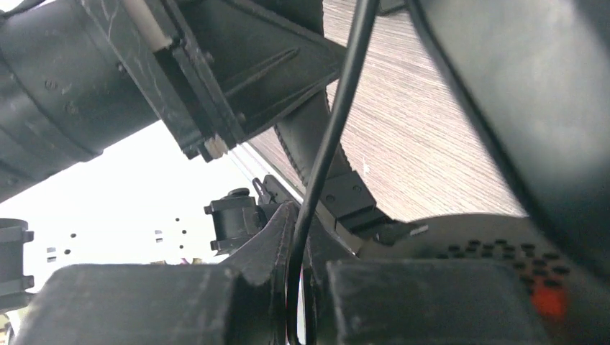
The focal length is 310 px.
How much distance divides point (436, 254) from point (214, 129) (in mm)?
100

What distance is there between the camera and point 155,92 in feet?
0.367

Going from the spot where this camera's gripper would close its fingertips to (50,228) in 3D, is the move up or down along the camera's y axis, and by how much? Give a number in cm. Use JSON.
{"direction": "down", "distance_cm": 3.9}

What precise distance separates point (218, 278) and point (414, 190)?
0.334 metres

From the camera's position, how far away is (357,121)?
1.330 ft

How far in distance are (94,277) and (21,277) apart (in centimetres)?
38.7

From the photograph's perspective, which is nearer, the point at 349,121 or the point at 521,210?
the point at 521,210

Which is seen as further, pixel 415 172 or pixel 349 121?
pixel 349 121

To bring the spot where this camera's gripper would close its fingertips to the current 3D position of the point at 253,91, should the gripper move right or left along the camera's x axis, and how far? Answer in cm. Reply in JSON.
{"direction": "left", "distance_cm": 1.9}

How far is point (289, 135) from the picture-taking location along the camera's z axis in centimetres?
16.9

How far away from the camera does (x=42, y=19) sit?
109 millimetres

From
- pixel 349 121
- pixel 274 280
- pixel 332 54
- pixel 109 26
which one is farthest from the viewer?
pixel 349 121

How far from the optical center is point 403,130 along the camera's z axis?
352 millimetres

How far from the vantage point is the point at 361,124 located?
0.400 m

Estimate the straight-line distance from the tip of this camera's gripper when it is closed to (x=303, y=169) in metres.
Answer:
0.030

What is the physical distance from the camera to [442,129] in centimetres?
31.5

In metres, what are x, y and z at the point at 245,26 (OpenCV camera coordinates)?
(-0.024, -0.066, 0.136)

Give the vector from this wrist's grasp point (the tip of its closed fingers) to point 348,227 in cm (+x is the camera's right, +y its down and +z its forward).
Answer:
(2.6, 0.7, 0.1)

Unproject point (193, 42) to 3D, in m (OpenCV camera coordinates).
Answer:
(-0.041, -0.050, 0.117)

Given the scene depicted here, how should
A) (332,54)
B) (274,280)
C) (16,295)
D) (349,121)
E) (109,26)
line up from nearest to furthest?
(274,280) → (109,26) → (332,54) → (16,295) → (349,121)

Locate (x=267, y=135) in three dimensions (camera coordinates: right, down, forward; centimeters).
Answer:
(-6.2, -7.6, 57.9)

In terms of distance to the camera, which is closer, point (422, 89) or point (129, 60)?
point (129, 60)

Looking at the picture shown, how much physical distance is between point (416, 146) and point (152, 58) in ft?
0.956

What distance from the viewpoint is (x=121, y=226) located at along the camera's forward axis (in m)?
0.384

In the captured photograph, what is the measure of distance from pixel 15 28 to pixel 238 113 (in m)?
0.083

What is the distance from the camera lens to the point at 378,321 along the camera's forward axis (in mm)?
31
